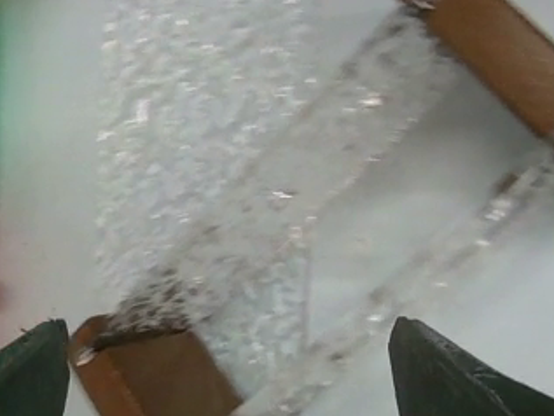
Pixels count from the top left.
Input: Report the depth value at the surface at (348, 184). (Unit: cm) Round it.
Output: 27 centimetres
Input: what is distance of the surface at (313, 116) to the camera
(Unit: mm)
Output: 210 millimetres
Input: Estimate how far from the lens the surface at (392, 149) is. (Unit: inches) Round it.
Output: 10 inches
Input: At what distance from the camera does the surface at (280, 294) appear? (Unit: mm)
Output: 287 millimetres
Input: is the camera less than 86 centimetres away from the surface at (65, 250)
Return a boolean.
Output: true
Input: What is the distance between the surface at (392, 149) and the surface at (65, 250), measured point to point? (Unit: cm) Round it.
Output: 18 centimetres
